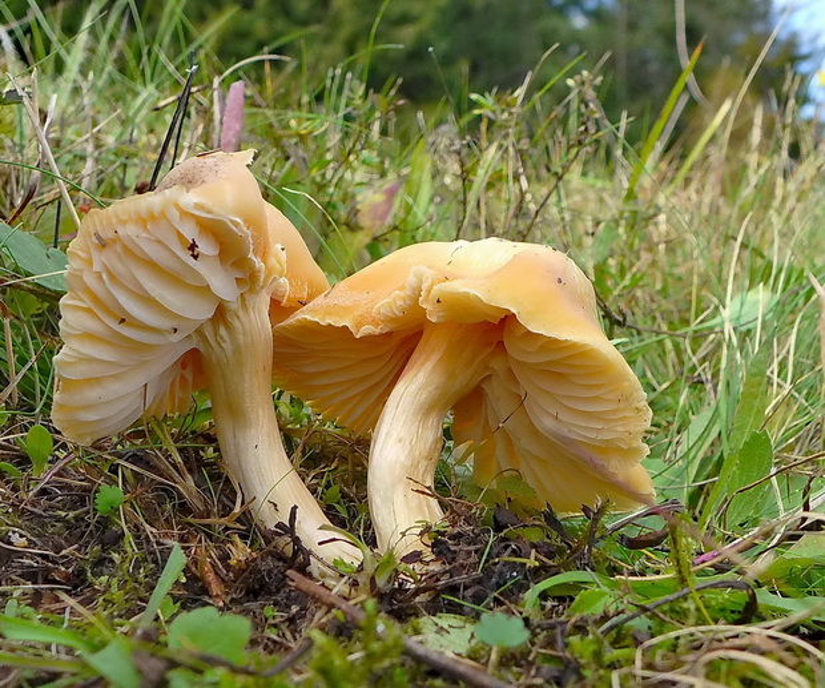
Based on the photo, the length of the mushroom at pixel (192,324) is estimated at 6.7 centimetres.
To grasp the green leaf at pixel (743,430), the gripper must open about 0.8 centimetres.
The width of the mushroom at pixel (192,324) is 4.6 centimetres.
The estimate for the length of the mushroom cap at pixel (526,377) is 6.3 centimetres.
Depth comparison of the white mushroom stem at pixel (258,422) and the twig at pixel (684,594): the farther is the white mushroom stem.
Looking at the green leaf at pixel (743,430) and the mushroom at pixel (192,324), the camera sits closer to the mushroom.
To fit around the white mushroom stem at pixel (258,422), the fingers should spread 1.1 centimetres.
